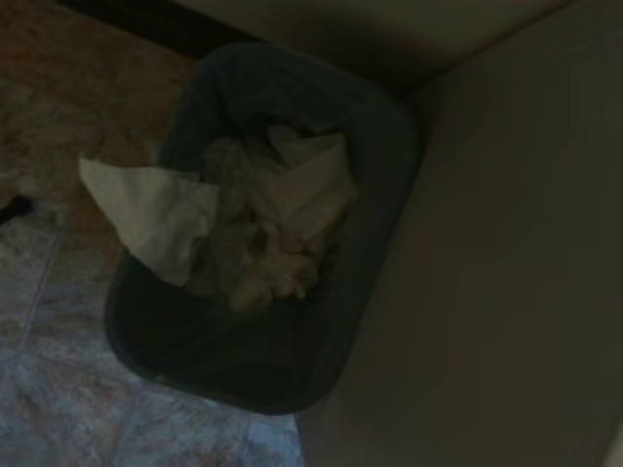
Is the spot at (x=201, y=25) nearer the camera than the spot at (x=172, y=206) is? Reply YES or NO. NO
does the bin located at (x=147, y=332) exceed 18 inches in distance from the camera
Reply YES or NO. YES
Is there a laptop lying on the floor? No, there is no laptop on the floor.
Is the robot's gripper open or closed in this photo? It can't be determined, because the gripper isn't clearly visible in the photo.
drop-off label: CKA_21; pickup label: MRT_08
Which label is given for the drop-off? The drop-off label is CKA_21.
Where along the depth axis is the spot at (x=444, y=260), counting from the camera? ~19.3 inches
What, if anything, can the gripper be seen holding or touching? Nothing can be seen in its grasp, as the gripper itself isn't clearly in view.
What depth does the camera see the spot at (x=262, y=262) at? ~32.1 inches
